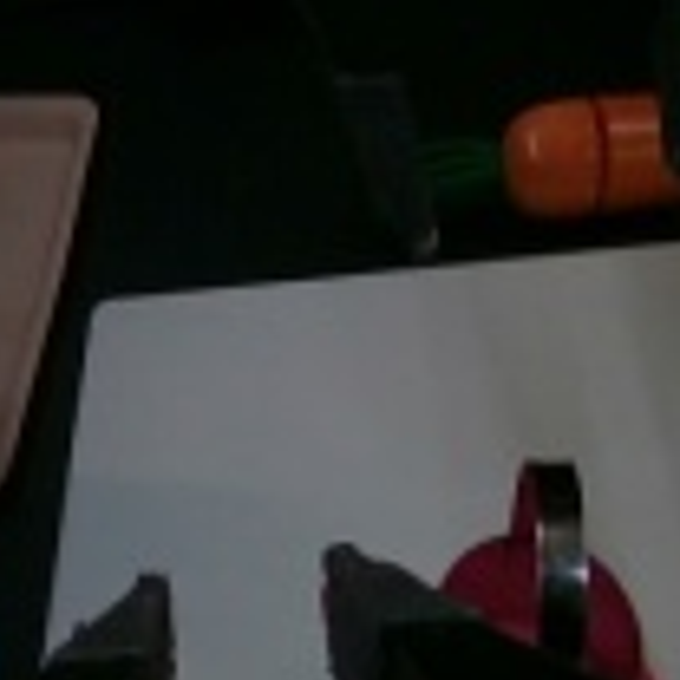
Q: Depth check: is point (650,140) in front of point (493,545) from the camera's point of view? (Y/N)
A: N
Q: Depth check: is point (591,140) in front of point (552,552) from the camera's point of view? (Y/N)
A: N
Q: Depth check: is point (532,539) in front of point (284,81) from the camera's point of view? (Y/N)
A: Y
Q: How far is point (454,297) from me, looking through this camera? Measure in mm. No need to be exact. Tell me briefly.
A: Estimated at 396 millimeters.
Q: How far apart are point (591,140) and point (493,545) in real space, point to point? Measure in mm. No need to be exact. Answer in a sentence.
A: It's about 176 millimeters.
